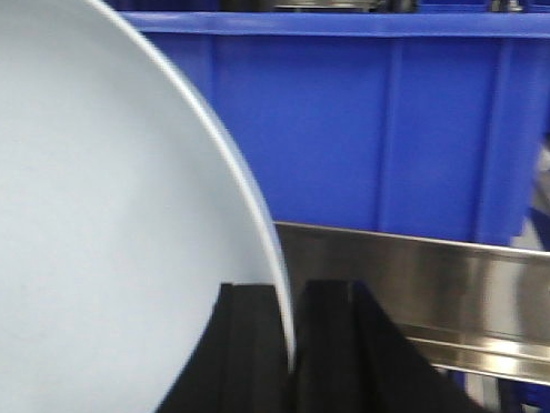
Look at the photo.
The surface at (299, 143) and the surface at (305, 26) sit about 8 centimetres from each other.
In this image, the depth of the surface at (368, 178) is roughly 38 centimetres.
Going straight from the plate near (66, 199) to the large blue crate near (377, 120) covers 25 centimetres.
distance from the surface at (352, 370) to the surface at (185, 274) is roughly 6 centimetres
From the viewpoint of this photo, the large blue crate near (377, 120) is 36 centimetres away.
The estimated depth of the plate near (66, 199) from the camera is 14 centimetres.
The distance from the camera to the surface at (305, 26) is 34 centimetres.
